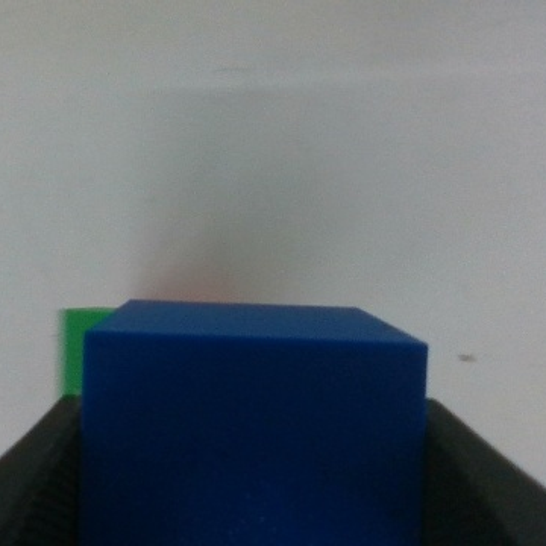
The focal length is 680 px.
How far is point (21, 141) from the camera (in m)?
0.314
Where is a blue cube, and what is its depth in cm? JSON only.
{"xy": [255, 401], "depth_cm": 11.2}
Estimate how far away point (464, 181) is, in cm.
30.4
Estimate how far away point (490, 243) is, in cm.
30.1
